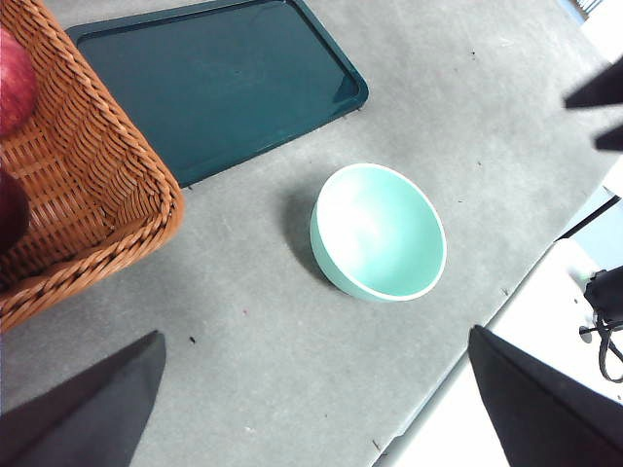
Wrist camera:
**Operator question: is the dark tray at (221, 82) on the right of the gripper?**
Nope.

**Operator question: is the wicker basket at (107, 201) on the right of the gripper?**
Nope.

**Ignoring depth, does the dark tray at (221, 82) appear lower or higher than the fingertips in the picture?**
Higher.

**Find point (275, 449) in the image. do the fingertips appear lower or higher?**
Higher.

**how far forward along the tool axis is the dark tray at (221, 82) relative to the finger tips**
~33.1 centimeters.

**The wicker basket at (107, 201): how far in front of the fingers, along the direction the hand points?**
~19.3 centimeters.

